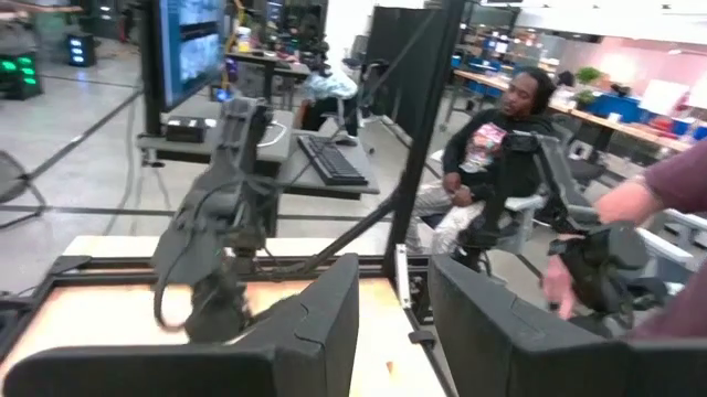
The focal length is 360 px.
dist the point at x=523, y=74 to the point at x=576, y=103 (m) ... 2.10
the point at x=250, y=180 distance to camera (m) ... 0.51
real distance the point at x=111, y=74 to the point at x=90, y=202 (m) ... 3.82
which nearer the point at x=576, y=103 vs the point at x=16, y=257 ... point at x=16, y=257
distant one of the point at x=641, y=146, the point at x=523, y=74 ... point at x=641, y=146
deeper of the point at x=111, y=74 and the point at x=90, y=202 ... point at x=111, y=74
